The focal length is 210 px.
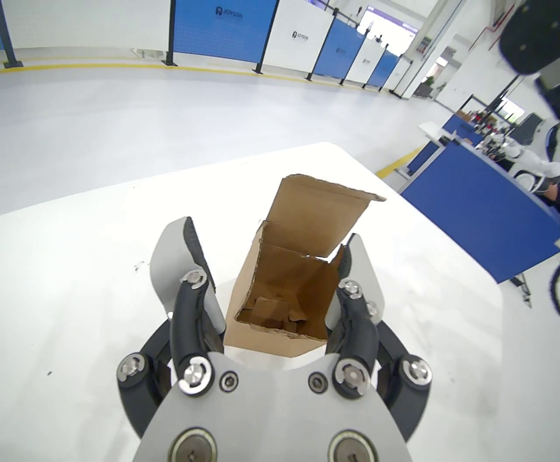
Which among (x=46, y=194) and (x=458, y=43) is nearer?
(x=46, y=194)

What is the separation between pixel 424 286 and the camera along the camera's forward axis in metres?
0.369

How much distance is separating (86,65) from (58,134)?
1148 millimetres

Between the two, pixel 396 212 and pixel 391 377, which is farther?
pixel 396 212

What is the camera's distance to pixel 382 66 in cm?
454.7

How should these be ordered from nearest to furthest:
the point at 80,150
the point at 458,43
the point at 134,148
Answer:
the point at 80,150, the point at 134,148, the point at 458,43

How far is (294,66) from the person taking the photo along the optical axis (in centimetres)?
337.1

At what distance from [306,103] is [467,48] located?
5235mm

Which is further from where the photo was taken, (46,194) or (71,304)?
(46,194)

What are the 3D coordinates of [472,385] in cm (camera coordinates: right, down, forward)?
(29.1, 21.7, 27.4)

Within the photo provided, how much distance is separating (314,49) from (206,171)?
4283mm

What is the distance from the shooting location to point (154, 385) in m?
0.067

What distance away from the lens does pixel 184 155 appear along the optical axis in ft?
4.619

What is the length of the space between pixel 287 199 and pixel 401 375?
0.389 feet

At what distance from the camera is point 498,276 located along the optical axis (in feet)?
2.811

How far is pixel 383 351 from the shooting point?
7.7 centimetres

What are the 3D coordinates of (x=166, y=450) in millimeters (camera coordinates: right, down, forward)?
(-25, 50, 45)

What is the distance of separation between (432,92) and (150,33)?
683.0 cm

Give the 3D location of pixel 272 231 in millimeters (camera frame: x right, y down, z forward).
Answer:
(0, -4, 185)

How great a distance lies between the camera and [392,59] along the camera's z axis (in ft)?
14.936

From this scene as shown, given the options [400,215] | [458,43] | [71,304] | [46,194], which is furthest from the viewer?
[458,43]

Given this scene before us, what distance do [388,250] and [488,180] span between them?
0.746 metres

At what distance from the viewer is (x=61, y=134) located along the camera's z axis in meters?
1.143
